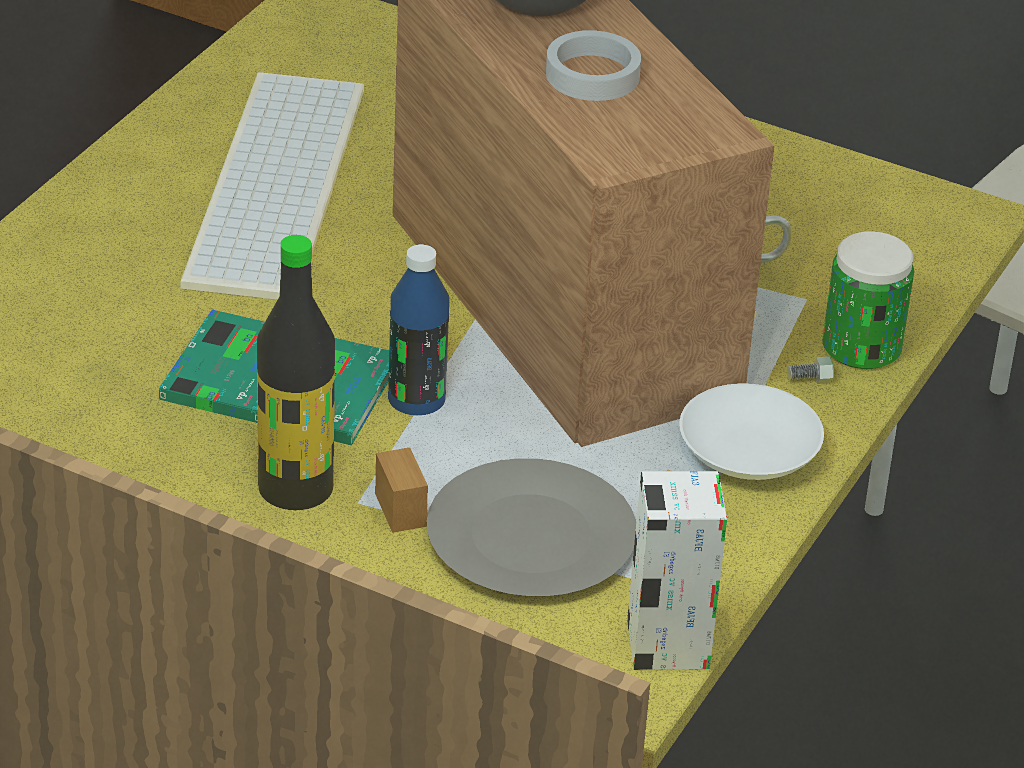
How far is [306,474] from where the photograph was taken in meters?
3.00

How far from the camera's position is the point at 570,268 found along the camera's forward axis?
3.02 meters

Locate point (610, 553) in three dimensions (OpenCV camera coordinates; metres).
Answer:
(0.097, 0.167, 2.974)

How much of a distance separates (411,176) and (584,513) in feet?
1.70

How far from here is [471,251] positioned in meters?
3.25

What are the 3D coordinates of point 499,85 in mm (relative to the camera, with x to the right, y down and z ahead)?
(-13, -304, 3071)

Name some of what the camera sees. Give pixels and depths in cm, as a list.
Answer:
- bowl (751,431): 314.8 cm
- box (676,569): 278.5 cm

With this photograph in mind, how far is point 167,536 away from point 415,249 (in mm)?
430

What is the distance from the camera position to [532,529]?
3.01 metres

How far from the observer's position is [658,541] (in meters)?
2.76

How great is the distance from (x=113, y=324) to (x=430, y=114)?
41.1cm

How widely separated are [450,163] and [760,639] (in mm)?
1268

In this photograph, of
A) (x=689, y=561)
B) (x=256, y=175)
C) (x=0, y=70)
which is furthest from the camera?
(x=0, y=70)

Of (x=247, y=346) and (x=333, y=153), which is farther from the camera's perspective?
(x=333, y=153)

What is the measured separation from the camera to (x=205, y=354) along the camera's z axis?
3.19 metres

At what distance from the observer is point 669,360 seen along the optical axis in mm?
3106

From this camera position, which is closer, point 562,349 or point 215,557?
point 215,557

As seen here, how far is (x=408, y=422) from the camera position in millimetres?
3141
